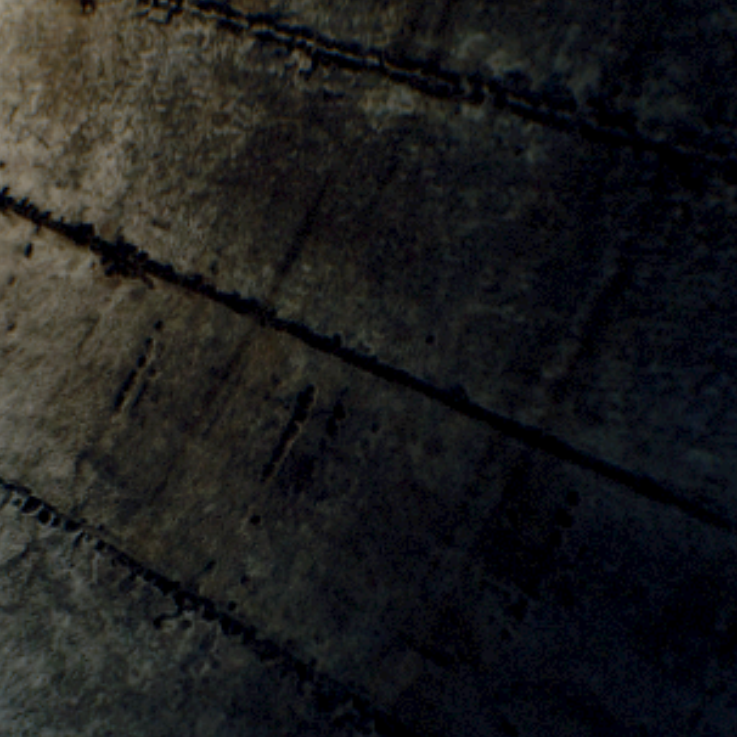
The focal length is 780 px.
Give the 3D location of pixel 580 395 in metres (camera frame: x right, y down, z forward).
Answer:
(0.22, 0.03, 0.83)

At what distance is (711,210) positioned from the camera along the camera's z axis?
0.83m

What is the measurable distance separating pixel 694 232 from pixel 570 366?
0.57 feet

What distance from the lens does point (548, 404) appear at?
2.73 feet

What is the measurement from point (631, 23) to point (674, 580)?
563mm

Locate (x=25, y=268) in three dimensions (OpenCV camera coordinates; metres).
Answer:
(-0.47, -0.13, 1.08)

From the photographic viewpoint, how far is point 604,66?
0.88 meters

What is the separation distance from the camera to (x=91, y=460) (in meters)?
0.95

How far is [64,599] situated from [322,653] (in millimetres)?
325

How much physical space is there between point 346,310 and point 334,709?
45 centimetres

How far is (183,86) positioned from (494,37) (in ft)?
1.34

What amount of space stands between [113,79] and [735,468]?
928 millimetres

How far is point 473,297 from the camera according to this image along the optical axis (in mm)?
888

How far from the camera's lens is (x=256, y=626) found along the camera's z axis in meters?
0.82

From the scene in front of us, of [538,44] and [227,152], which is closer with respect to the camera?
[538,44]

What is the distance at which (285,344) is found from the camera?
94cm

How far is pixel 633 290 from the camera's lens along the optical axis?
0.84 meters

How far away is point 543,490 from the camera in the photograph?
2.65 ft

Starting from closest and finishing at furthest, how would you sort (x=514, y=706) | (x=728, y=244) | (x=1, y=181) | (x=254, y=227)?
(x=514, y=706)
(x=728, y=244)
(x=254, y=227)
(x=1, y=181)

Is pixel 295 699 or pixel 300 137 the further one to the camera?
pixel 300 137

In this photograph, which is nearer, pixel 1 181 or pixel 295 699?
pixel 295 699

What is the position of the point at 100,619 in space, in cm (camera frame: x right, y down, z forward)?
(-31, 29, 86)

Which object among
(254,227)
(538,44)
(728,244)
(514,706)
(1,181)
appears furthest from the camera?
(1,181)
